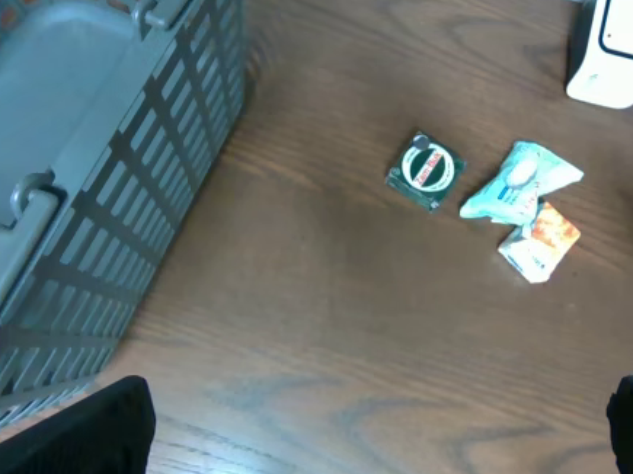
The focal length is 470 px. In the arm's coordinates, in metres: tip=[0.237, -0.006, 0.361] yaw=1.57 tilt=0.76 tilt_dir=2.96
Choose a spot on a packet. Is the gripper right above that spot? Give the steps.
Packet: pixel (537, 172)
Going straight down, the gripper lands at: (309, 383)
Gap right in the image ≈ 0.224 m
Gap up in the image ≈ 0.213 m
Image right, in the arm's axes = (cos(yaw), sin(yaw)) = (cos(1.57), sin(1.57)) = (0.001, 1.000)
Image up, in the arm's axes = (-sin(yaw), cos(yaw)) = (-1.000, 0.001)
Move = gap right × image right + gap up × image up = 0.224 × (0.001, 1.000) + 0.213 × (-1.000, 0.001) = (-0.213, 0.224) m
Goal = tip + move = (0.237, -0.006) + (-0.213, 0.224) = (0.024, 0.218) m
Distance to move = √((-0.213)² + 0.224²) = 0.309 m
Lined up (within 0.02 m)? 0.309 ≥ 0.02, so no
